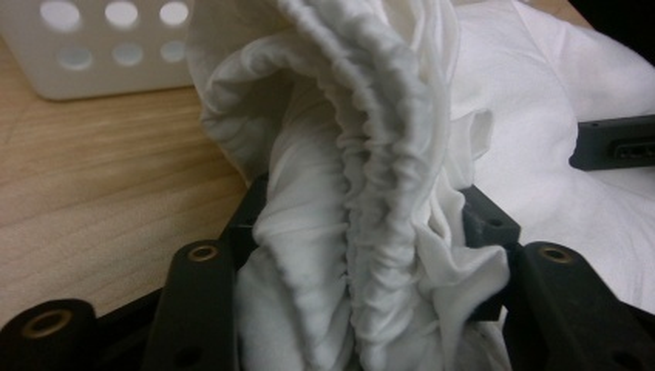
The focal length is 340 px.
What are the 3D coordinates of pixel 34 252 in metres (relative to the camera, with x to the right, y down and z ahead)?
(-0.084, 0.019, 0.096)

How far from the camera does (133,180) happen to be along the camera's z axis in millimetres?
115

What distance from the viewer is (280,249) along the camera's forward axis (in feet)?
0.234

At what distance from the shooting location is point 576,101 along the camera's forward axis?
16.3 cm

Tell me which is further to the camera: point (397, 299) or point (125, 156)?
point (125, 156)

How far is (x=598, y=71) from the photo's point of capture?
0.162 meters

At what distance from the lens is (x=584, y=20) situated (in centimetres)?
39.8

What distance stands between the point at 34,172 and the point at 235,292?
0.089 meters

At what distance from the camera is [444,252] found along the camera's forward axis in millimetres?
67

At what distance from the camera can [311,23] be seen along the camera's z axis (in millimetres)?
66

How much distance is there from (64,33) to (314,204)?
90 mm

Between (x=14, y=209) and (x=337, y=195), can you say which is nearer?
(x=337, y=195)

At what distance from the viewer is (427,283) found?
0.069 meters

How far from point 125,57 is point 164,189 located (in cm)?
4.6

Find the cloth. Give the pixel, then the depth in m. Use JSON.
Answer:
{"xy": [363, 192], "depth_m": 0.071}

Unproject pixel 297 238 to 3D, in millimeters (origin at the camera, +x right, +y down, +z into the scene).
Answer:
(-7, 11, 72)

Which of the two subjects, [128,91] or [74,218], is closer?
[74,218]
